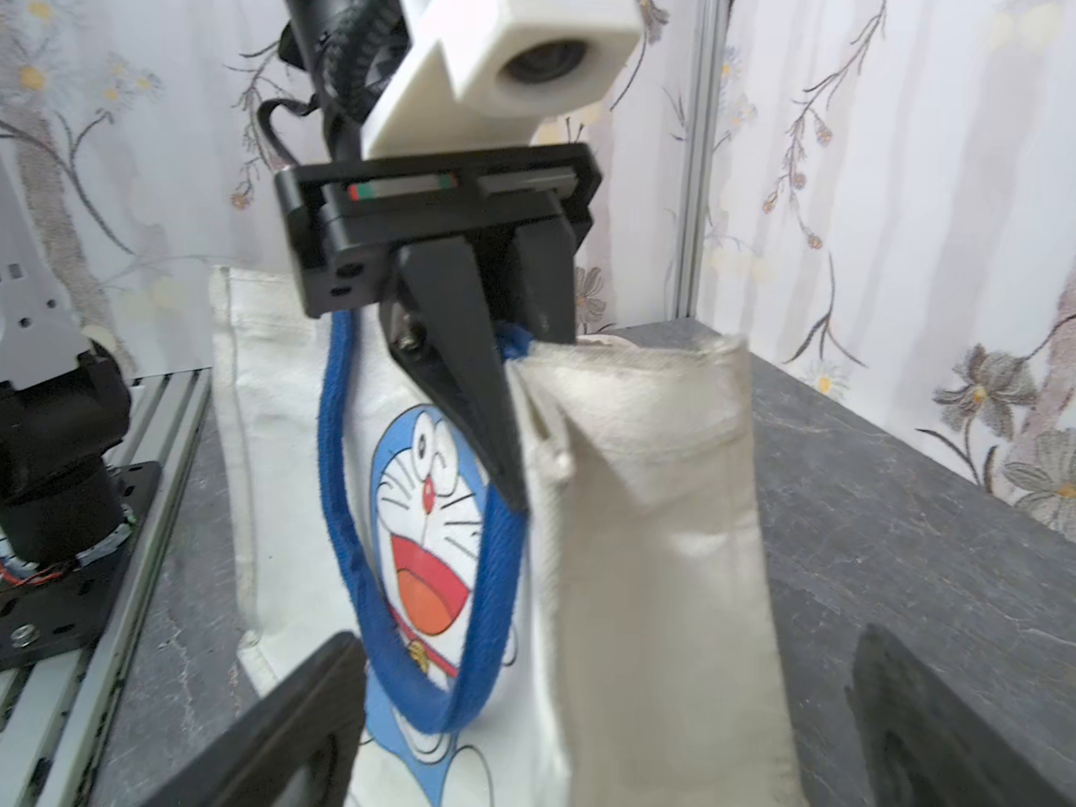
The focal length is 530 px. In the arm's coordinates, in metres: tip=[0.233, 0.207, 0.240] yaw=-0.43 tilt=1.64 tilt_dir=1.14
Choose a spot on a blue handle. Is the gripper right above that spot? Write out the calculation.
Blue handle: at (440, 712)
Spot straight below the gripper: below the picture
Error right in the picture ≈ -0.053 m
Error up in the picture ≈ 0.061 m
Picture right, in the arm's axes = (cos(yaw), sin(yaw)) = (cos(-0.43), sin(-0.43)) = (0.909, -0.417)
Picture up, in the arm's axes = (-sin(yaw), cos(yaw)) = (0.417, 0.909)
Move = error right × picture right + error up × picture up = -0.053 × (0.909, -0.417) + 0.061 × (0.417, 0.909) = (-0.023, 0.078) m
Target = tip + move = (0.233, 0.207) + (-0.023, 0.078) = (0.210, 0.285) m
Distance to move = √((-0.023)² + 0.078²) = 0.081 m
Lined up (within 0.02 m)? 0.081 ≥ 0.02, so no
